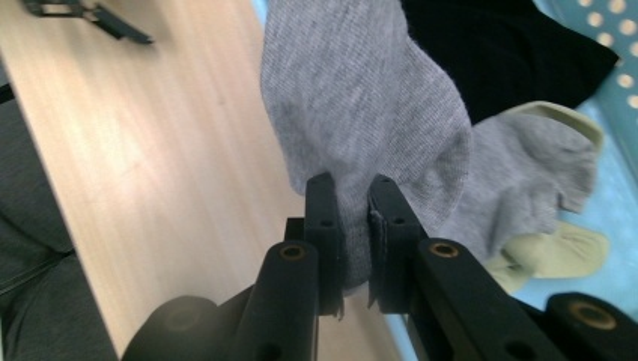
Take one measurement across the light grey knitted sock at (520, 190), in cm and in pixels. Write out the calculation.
Physical size: about 8.9 cm
Edges: (500, 248), (547, 118)
Apparent size = sqrt((547 - 500)^2 + (248 - 118)^2) = 138 px
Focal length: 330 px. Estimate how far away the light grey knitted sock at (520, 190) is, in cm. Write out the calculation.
Depth = focal length * physical size / apparent size = 330 * 8.9 / 138 = 21.3 cm
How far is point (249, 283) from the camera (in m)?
0.24
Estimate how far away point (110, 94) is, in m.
0.26
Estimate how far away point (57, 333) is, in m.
0.33
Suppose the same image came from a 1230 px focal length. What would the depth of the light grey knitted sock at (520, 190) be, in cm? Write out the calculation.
Depth = focal length * physical size / apparent size = 1230 * 8.9 / 138 = 79.3 cm
